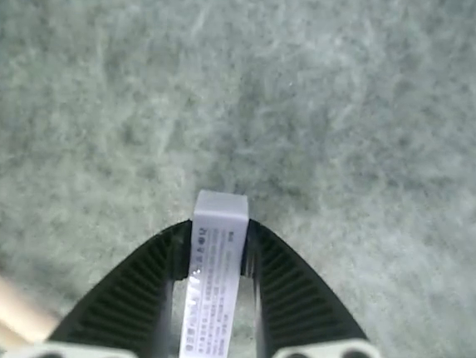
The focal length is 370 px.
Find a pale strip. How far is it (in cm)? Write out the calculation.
Position in the image: (210, 289)
Edge pixels: (188, 280), (237, 286)
Apparent size = sqrt((237 - 188)^2 + (286 - 280)^2) = 49 px
True size: about 1.6 cm
Depth = focal length * true size / apparent size = 370 * 1.6 / 49 = 12.1 cm
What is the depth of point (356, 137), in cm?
12.4
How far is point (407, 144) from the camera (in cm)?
12.4
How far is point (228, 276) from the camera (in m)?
0.122
